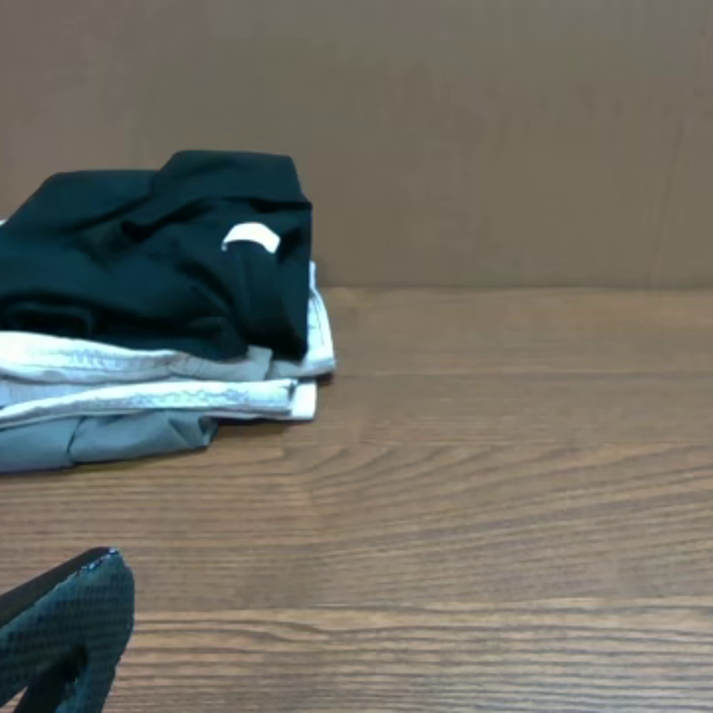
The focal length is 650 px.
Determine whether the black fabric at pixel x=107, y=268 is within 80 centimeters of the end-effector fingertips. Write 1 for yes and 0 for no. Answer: 1
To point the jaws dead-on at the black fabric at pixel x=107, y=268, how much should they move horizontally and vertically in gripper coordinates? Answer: left: 21.1 centimeters, down: 5.4 centimeters
